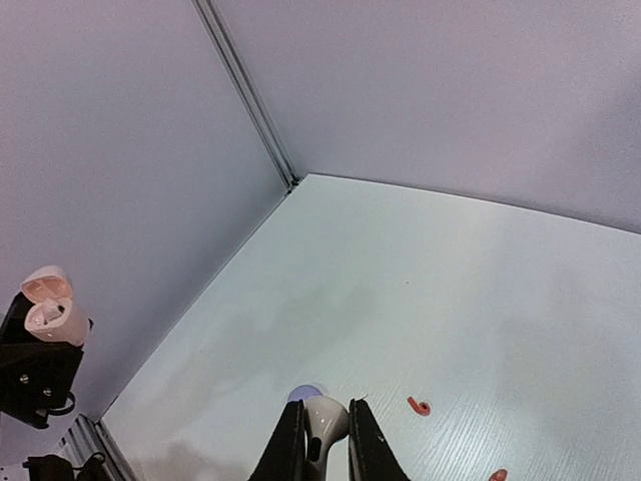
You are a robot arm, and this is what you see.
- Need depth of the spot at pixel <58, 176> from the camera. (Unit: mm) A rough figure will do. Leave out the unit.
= 438
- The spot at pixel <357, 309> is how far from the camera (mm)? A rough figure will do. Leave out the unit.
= 495
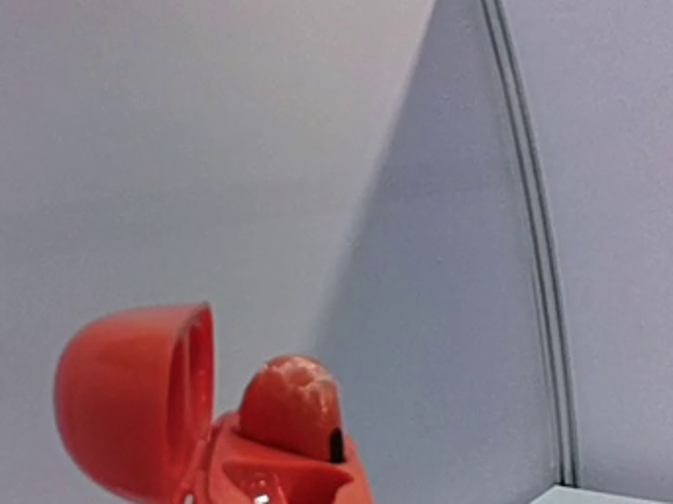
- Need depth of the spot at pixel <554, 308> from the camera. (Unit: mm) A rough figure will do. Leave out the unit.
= 1004
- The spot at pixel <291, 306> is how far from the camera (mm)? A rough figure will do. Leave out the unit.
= 717
